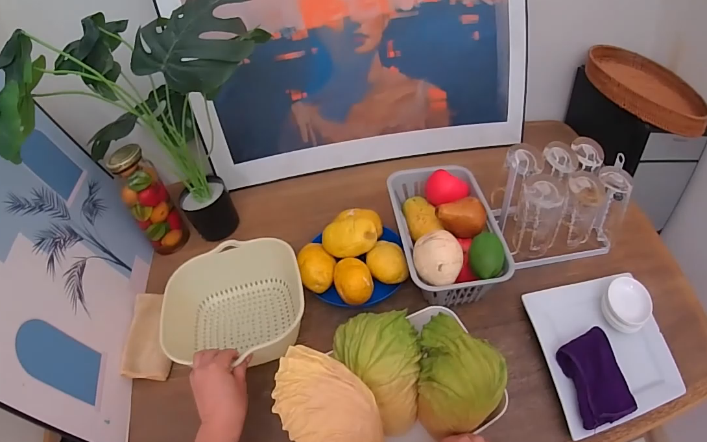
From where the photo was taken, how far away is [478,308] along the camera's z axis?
61.2 centimetres

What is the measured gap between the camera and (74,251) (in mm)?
562

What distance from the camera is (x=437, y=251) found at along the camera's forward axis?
0.539 meters

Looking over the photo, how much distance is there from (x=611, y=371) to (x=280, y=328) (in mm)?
487

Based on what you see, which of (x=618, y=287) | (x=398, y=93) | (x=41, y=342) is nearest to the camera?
(x=41, y=342)

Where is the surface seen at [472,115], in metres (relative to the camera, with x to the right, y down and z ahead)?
(0.267, -0.245, 0.856)

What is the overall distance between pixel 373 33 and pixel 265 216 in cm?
44.2

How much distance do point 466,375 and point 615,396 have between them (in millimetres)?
275

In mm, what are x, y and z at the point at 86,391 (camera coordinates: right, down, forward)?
(-401, 239, 456)

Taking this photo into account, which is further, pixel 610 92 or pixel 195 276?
pixel 610 92

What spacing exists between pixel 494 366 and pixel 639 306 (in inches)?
14.37

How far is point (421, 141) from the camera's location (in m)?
0.879

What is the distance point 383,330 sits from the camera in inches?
16.23

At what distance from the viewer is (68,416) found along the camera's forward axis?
40.1 centimetres

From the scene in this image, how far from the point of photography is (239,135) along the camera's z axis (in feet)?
2.639

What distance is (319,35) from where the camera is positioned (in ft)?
2.335

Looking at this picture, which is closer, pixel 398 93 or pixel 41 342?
pixel 41 342

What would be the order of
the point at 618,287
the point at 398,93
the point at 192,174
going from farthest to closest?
the point at 398,93 → the point at 192,174 → the point at 618,287

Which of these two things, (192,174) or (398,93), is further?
(398,93)

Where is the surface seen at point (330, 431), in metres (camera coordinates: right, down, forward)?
(-0.020, 0.195, 0.333)

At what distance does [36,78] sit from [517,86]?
2.998ft

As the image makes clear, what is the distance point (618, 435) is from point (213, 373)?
577mm

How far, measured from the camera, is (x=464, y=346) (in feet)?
1.228
